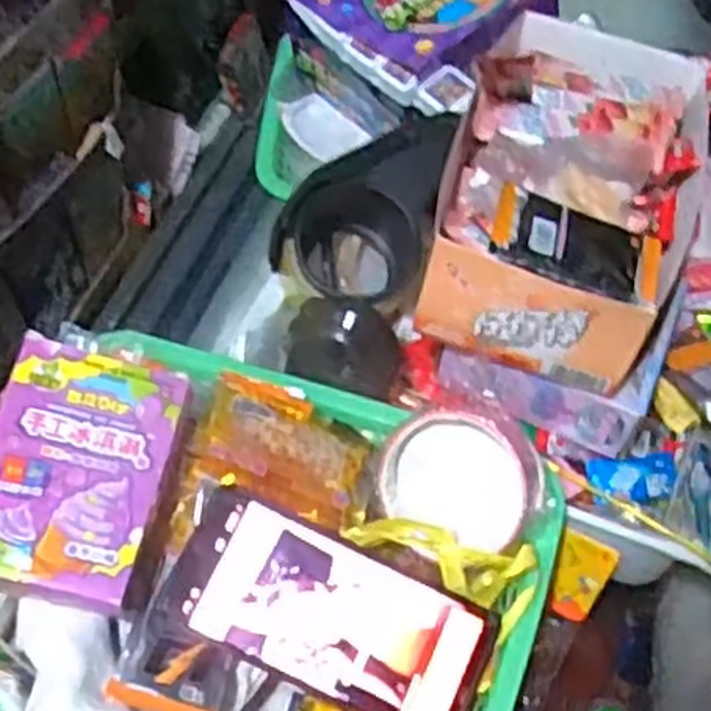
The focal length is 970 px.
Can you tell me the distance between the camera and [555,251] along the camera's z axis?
50.9 centimetres

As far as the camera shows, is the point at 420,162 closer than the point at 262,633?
No

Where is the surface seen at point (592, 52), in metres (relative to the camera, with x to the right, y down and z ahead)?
(0.157, -0.199, 0.648)

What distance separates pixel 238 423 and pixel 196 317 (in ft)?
0.93

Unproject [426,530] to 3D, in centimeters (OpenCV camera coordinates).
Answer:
(3.9, 9.5, 52.1)

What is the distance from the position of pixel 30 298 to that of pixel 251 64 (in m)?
0.34

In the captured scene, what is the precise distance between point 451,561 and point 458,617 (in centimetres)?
3.2

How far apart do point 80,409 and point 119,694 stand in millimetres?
143

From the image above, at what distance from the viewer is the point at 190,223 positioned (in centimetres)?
84.4

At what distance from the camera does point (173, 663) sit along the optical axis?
47.5 centimetres

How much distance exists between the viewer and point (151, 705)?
1.519ft

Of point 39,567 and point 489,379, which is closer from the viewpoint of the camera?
point 39,567

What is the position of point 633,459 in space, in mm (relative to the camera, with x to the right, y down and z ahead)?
(173, 65, 598)

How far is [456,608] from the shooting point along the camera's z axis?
0.50 metres

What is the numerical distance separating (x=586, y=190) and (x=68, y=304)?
404mm

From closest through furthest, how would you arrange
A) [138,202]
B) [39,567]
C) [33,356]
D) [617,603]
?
[39,567]
[33,356]
[138,202]
[617,603]

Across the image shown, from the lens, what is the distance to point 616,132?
1.884 feet

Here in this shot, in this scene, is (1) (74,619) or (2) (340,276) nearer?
(1) (74,619)

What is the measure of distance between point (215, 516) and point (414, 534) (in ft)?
0.35

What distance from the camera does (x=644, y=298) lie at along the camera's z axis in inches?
20.38

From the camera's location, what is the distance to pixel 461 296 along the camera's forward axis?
52.8 centimetres

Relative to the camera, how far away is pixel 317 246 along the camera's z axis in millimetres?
673

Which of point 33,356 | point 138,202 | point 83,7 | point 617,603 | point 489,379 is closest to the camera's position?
point 33,356
